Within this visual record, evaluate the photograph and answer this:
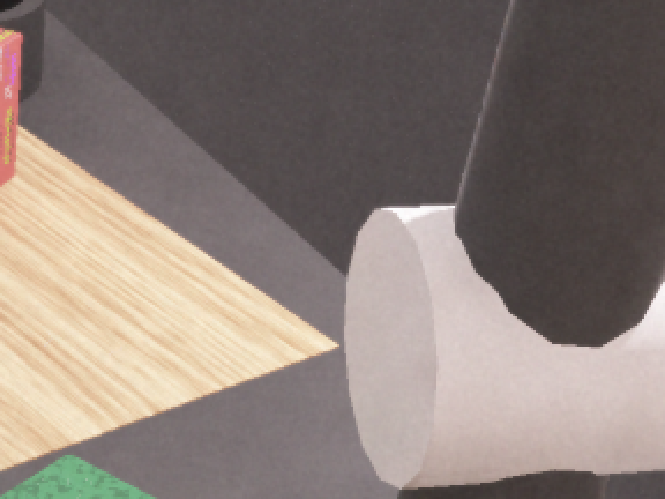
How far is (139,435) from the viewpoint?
841 mm

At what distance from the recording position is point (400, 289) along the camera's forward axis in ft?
2.121

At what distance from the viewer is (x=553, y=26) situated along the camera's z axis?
57.4 centimetres

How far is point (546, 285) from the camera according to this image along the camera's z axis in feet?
2.027

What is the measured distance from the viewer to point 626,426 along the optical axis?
0.646m
